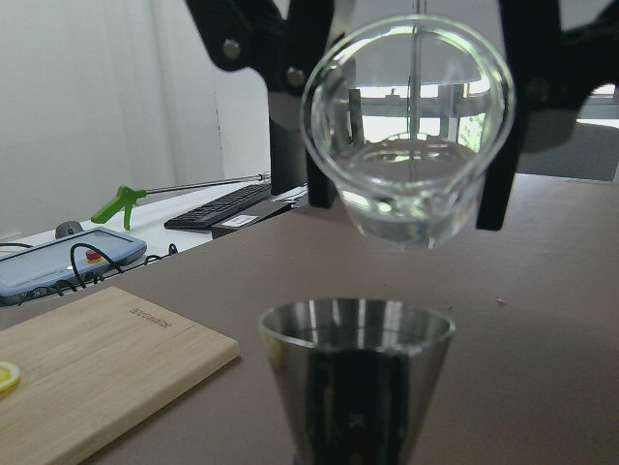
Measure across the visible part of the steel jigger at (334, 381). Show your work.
Physical size ≈ 3.6 cm
Edge pixels: (276, 381), (437, 381)
Size in the image = 437 − 276 = 161 px
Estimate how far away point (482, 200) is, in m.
0.202
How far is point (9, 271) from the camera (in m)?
0.901
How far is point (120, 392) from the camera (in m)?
0.390
